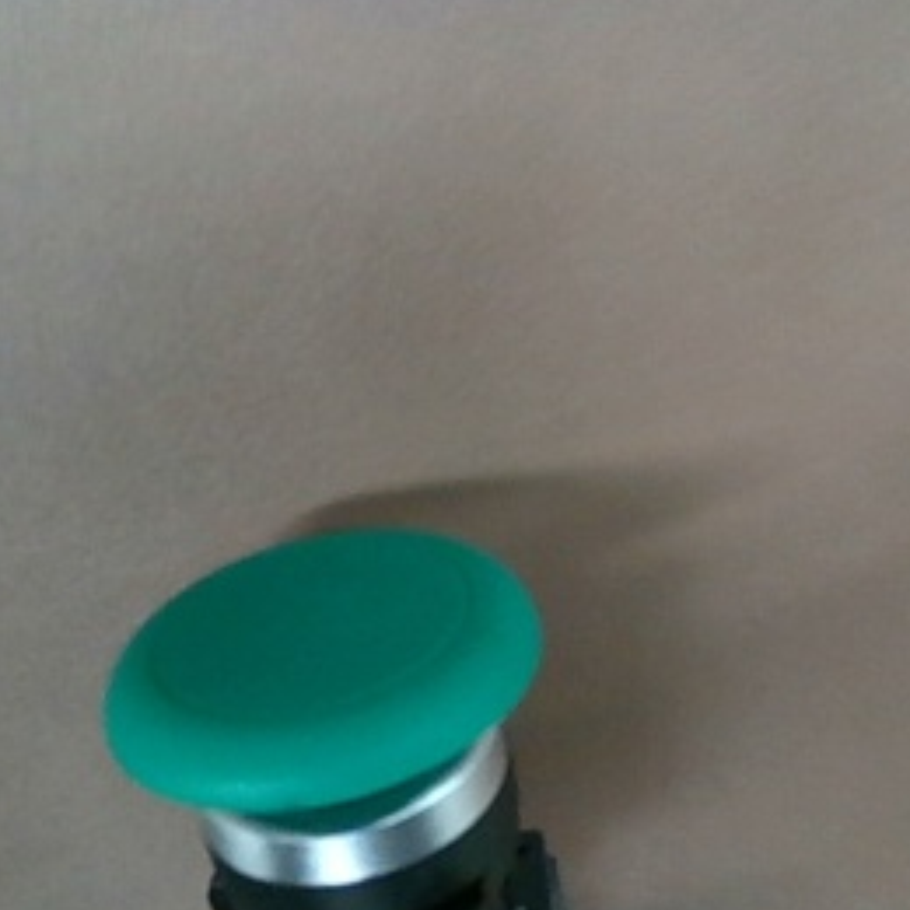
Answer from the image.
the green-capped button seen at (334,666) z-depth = 11.2 cm
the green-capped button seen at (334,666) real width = 3.7 cm
